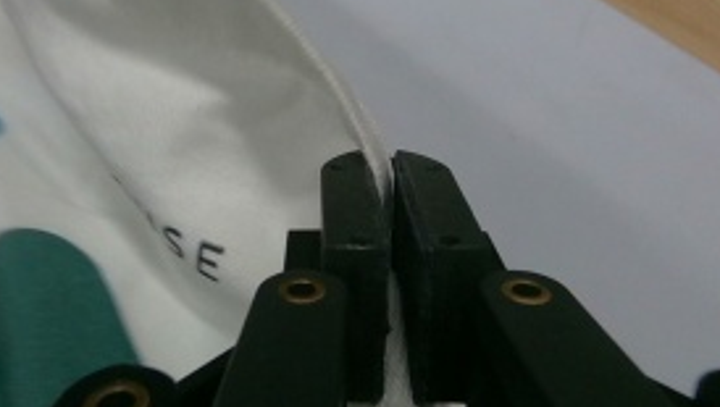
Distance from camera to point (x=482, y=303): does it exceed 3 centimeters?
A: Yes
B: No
A
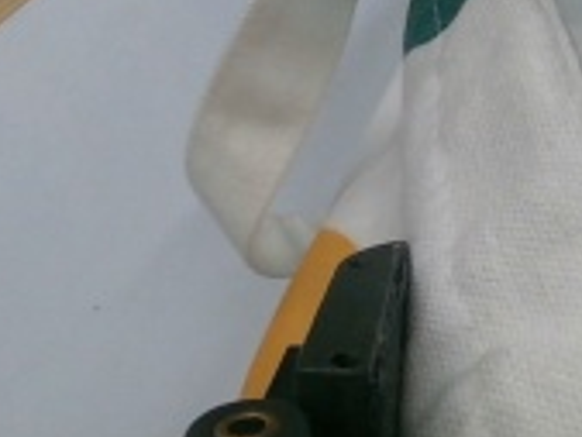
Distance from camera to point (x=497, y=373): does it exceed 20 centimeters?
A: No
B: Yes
A
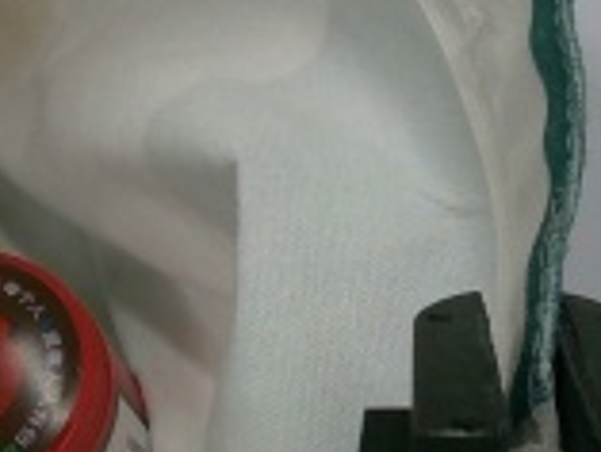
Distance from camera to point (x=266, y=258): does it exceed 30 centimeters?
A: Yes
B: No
B
